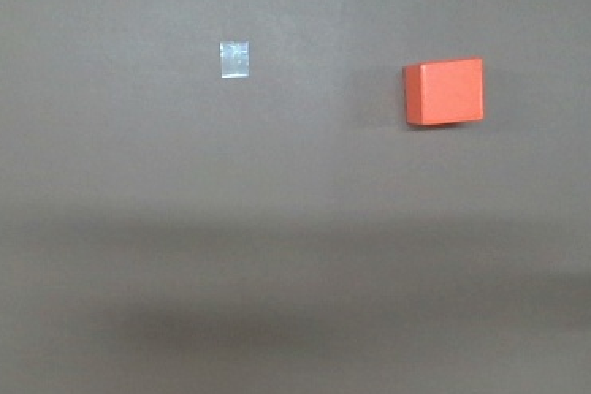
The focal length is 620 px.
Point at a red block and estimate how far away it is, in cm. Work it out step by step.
Position in the image: (444, 90)
Opposite edges: (405, 95), (483, 89)
Size in pixels = sqrt((483 - 405)^2 + (95 - 89)^2) = 78 px
Actual size: about 5.9 cm
Depth = focal length * actual size / size in pixels = 620 * 5.9 / 78 = 46.9 cm
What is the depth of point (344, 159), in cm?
53.6
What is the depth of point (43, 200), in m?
0.547
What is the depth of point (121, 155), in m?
0.538
